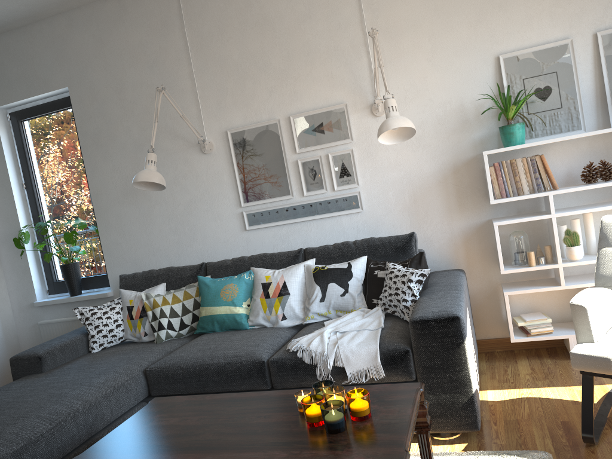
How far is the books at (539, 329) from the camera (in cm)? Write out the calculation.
Opposite edges: (527, 331), (553, 328)
Real span ≈ 15.0 cm
Apparent span = √((553 - 527)² + (331 - 328)²) = 26 px
Focal length ≈ 530 px
Distance = focal length × real span / apparent span = 530 × 15.0 / 26 = 305.8 cm
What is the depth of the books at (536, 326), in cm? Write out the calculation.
Opposite edges: (524, 327), (551, 324)
Real span ≈ 16.3 cm
Apparent span = √((551 - 524)² + (327 - 324)²) = 27 px
Distance = focal length × real span / apparent span = 530 × 16.3 / 27 = 320.0 cm
